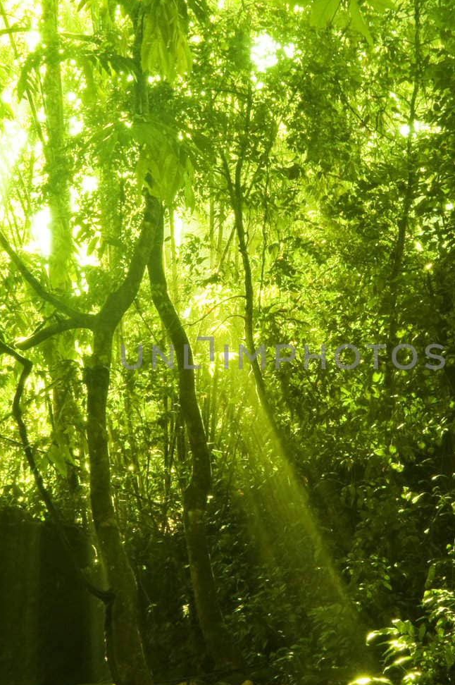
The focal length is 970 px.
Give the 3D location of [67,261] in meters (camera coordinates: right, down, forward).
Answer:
(-0.95, -0.48, 5.84)

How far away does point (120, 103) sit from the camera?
228 inches

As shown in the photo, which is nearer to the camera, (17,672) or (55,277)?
(55,277)

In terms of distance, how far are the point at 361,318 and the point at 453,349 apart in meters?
0.83

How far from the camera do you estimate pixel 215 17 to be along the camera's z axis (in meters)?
6.47

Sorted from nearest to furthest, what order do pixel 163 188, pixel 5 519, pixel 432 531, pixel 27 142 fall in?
pixel 163 188 → pixel 432 531 → pixel 27 142 → pixel 5 519

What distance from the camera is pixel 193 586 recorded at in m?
6.81

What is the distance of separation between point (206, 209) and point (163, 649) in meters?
3.61

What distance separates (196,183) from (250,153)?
0.46 meters

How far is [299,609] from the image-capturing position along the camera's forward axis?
6833 millimetres

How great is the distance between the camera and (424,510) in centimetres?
593

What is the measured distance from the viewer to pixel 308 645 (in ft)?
21.9

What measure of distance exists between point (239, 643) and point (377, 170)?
352cm

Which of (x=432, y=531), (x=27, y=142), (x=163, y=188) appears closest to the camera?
(x=163, y=188)

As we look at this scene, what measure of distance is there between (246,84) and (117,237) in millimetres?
1364

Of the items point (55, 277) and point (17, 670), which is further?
point (17, 670)

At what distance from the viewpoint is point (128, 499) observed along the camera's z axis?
7.90m

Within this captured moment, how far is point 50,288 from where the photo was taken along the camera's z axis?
569 centimetres

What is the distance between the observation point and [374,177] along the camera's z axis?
589 centimetres

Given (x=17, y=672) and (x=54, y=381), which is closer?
(x=54, y=381)

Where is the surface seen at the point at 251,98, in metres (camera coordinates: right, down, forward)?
(0.16, -1.60, 6.36)

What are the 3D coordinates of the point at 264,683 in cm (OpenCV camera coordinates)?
(25, 235, 663)

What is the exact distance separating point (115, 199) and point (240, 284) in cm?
164
